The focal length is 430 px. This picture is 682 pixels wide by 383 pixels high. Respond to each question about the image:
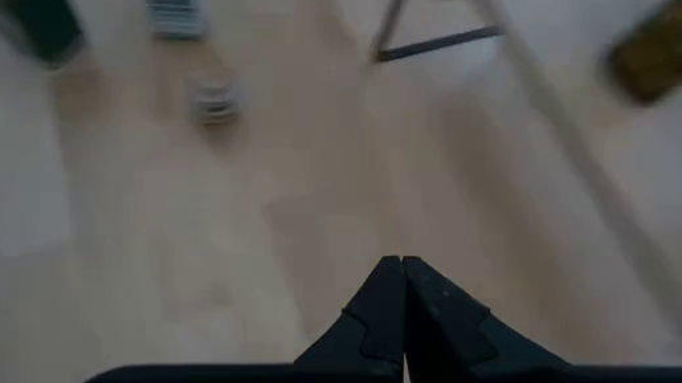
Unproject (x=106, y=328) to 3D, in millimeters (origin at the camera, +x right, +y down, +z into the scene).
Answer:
(-152, 89, 284)

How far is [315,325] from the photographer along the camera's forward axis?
0.31 metres

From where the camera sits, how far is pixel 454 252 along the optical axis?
0.35 meters

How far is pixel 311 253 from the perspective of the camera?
33.0cm

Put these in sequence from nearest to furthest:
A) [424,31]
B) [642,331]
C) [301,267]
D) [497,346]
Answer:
[497,346] → [301,267] → [642,331] → [424,31]

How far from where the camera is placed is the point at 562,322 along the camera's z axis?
35.1 cm

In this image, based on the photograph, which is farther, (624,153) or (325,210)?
(325,210)

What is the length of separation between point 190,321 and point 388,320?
0.853ft

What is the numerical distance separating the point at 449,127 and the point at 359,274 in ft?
0.55

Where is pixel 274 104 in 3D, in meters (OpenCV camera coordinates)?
(-0.056, -0.075, 0.374)

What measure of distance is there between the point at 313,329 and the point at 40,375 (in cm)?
16.9

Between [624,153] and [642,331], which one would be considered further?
[642,331]

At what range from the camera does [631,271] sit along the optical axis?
38.5 centimetres

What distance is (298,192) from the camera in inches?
13.68

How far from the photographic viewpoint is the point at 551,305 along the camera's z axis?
1.164 ft

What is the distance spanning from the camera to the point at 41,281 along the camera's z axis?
11.29 inches

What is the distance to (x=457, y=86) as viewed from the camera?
1.393 feet

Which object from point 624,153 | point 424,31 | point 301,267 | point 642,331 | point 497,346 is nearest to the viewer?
point 497,346

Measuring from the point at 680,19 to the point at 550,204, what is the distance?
8.01 inches

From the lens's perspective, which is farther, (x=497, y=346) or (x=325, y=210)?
(x=325, y=210)

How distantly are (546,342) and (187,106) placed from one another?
0.35 m

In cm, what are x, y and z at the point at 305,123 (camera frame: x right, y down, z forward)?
(-3.0, -5.8, 37.3)

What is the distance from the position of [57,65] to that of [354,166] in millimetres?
246
